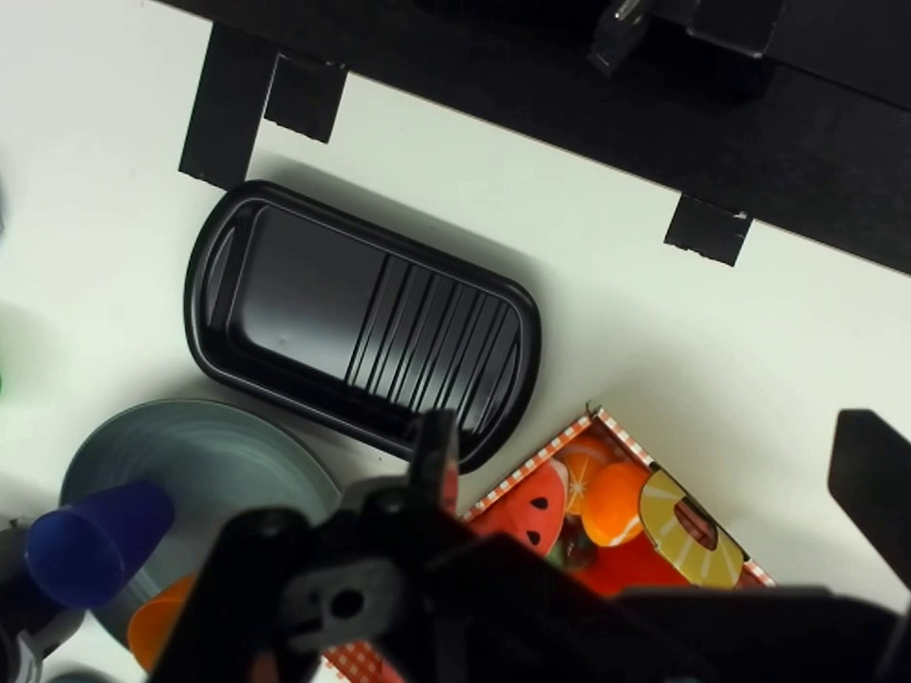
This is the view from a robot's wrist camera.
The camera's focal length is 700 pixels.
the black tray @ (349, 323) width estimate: 14.9 centimetres
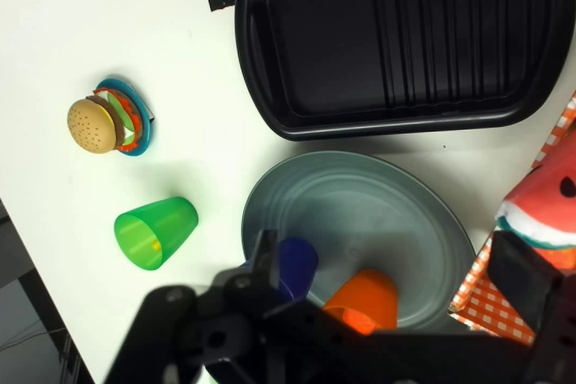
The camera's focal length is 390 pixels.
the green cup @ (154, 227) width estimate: 6.7 centimetres
